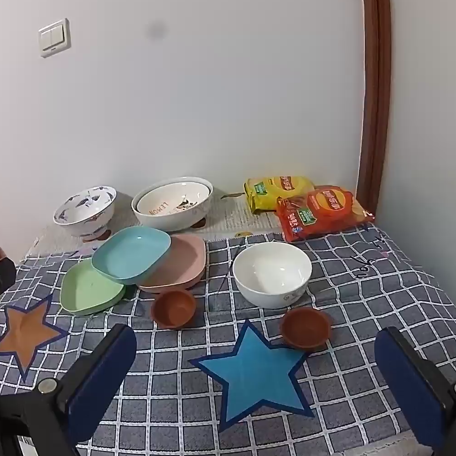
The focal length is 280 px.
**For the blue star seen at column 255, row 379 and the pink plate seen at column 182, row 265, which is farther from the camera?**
Between the pink plate seen at column 182, row 265 and the blue star seen at column 255, row 379, the one that lies farther from the camera is the pink plate.

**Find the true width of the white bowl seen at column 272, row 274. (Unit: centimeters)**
The span of the white bowl seen at column 272, row 274 from edge to edge is 12.1 centimeters.

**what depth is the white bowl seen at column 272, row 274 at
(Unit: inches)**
The range from the camera to the white bowl seen at column 272, row 274 is 18.6 inches.

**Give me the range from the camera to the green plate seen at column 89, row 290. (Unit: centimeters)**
In camera coordinates, the green plate seen at column 89, row 290 has a depth of 47.6 centimeters.

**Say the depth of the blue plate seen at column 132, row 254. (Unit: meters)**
The blue plate seen at column 132, row 254 is at a depth of 0.506 meters.

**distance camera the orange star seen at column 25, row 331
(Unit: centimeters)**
The estimated depth of the orange star seen at column 25, row 331 from the camera is 37.4 centimeters.

